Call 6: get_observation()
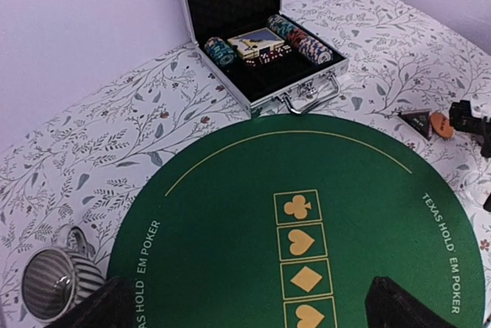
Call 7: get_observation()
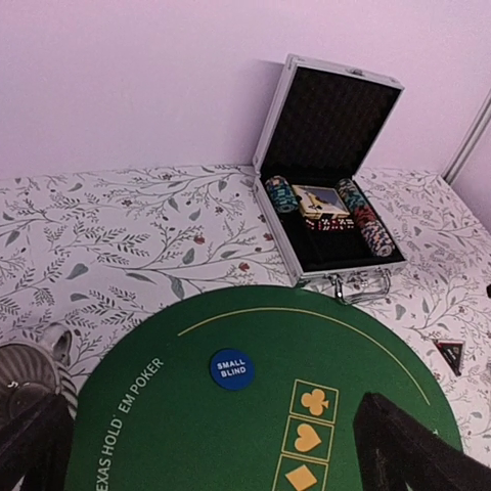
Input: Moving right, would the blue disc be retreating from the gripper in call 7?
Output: yep
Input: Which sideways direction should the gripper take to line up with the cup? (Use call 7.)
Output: left
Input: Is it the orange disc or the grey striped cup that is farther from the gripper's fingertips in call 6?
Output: orange disc
